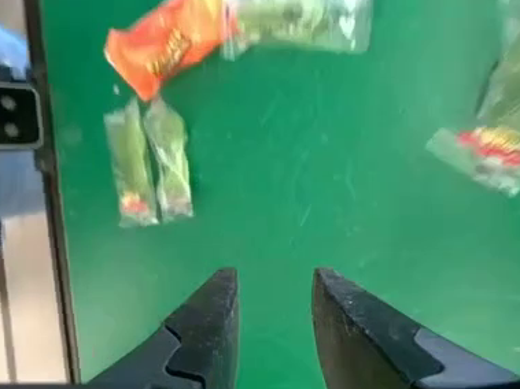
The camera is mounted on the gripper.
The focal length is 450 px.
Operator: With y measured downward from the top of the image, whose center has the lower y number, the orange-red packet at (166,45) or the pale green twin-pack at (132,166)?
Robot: the orange-red packet
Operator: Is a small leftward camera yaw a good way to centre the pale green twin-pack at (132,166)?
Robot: yes
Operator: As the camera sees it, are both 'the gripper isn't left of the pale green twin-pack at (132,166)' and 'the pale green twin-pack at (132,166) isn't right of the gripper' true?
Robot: yes
